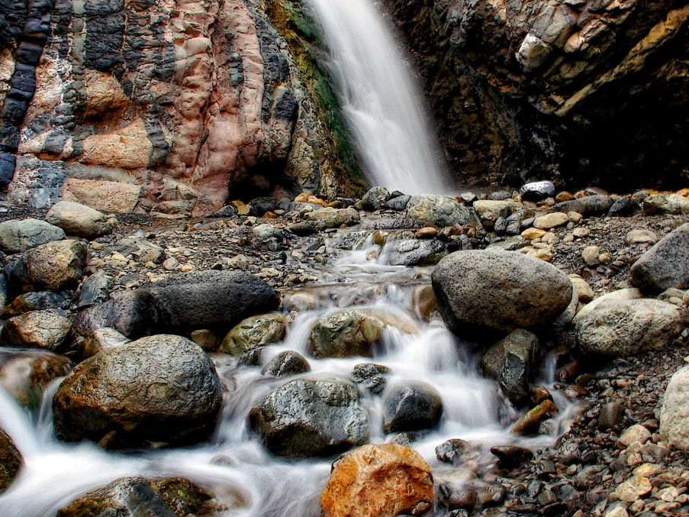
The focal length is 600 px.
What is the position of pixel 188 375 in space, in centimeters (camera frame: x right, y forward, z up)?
(-116, 465, -88)

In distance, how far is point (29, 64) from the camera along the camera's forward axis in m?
10.4

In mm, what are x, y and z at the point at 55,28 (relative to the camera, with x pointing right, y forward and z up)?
(-4969, 10732, 3984)

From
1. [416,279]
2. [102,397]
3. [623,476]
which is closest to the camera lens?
[623,476]

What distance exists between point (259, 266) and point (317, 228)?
6.71ft

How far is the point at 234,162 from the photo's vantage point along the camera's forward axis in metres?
11.1

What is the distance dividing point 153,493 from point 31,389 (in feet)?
6.03

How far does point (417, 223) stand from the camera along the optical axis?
365 inches

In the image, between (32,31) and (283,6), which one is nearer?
(32,31)

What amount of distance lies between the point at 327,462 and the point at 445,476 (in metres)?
0.90

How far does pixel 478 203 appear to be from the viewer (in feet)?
33.9

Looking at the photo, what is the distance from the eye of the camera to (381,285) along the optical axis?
6876mm

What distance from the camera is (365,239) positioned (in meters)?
9.04

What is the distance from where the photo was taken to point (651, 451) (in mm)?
3385

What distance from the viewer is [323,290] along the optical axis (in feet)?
22.7

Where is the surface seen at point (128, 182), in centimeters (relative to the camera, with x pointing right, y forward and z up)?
(-359, 1037, 129)

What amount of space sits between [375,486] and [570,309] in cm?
268

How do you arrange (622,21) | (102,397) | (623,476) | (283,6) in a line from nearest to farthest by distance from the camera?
(623,476) → (102,397) → (622,21) → (283,6)

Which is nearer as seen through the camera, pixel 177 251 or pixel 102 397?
pixel 102 397

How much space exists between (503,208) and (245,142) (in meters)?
4.85

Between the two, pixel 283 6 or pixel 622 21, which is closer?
pixel 622 21

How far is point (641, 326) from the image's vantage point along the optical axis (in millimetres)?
4514

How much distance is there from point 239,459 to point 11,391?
198 centimetres
